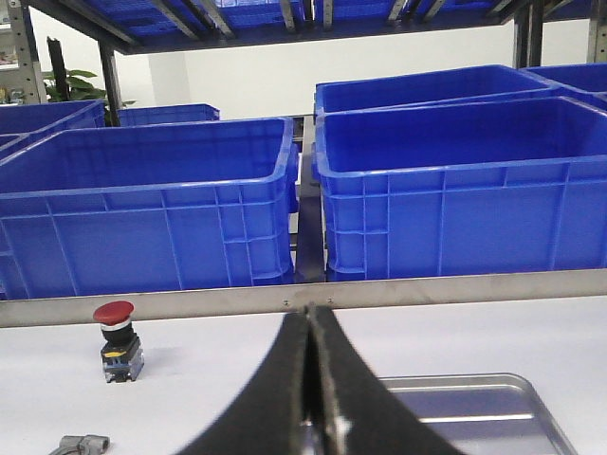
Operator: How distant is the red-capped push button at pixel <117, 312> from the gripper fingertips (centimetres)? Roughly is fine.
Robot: 40
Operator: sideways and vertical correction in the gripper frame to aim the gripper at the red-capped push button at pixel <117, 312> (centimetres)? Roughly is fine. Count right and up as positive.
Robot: [-19, -18]
